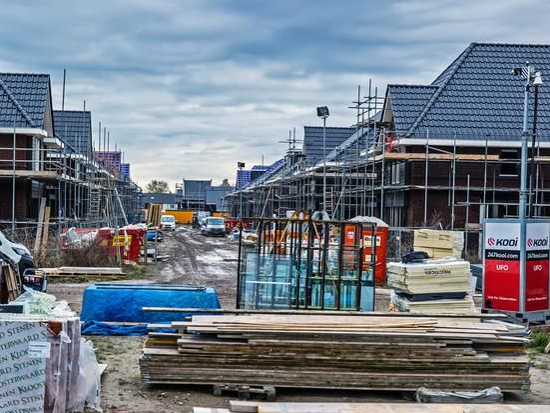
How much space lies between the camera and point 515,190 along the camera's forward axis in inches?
1247

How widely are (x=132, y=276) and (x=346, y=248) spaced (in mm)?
11338

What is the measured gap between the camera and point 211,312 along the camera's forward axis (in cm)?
1326

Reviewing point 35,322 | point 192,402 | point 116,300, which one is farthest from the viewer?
point 116,300

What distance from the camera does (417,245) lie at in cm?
2650

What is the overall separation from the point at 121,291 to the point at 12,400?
785 cm

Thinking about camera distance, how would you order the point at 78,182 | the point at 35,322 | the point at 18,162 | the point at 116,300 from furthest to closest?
the point at 78,182 > the point at 18,162 > the point at 116,300 > the point at 35,322

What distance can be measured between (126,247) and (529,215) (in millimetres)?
15314

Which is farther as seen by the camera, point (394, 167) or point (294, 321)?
point (394, 167)

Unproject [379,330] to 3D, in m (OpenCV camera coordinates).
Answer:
(1.39, 1.65, 11.72)

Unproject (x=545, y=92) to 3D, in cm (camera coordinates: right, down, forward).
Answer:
(1089, -458, 3641)

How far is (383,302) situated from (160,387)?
1239 centimetres

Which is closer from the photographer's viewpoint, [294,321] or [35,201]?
[294,321]

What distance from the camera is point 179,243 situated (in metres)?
55.7

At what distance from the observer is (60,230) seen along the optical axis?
32176 mm

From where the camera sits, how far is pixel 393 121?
34.7 m

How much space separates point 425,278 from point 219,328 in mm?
6926

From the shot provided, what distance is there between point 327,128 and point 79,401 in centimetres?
4902

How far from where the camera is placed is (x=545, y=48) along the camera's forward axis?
1503 inches

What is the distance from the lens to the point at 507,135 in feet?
113

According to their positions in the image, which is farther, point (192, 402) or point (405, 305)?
point (405, 305)

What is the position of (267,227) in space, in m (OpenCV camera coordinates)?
(-0.18, 0.47, 19.63)

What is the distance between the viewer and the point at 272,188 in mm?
58168
